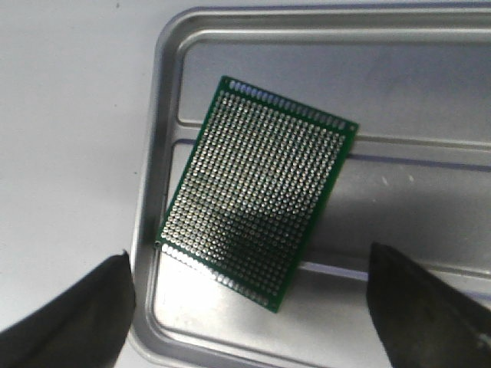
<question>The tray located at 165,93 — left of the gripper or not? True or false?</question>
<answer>True</answer>
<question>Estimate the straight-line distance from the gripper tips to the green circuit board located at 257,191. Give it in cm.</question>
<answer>4.8 cm away.</answer>
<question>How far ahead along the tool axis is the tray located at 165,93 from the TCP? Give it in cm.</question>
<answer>Still 7.2 cm.</answer>
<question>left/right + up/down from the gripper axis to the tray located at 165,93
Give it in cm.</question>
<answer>Shift 3.8 cm left and 4.6 cm up.</answer>
